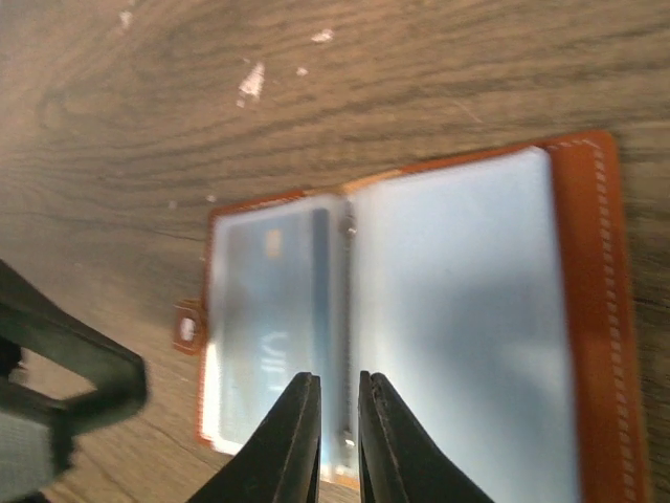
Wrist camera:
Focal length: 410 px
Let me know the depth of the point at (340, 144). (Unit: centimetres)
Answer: 15.8 cm
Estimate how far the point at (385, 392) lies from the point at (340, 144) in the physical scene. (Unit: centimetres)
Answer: 10.4 cm
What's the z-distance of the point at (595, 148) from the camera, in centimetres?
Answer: 10.5 cm
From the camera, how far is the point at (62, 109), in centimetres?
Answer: 33.3 cm
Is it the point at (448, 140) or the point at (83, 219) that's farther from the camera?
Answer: the point at (83, 219)
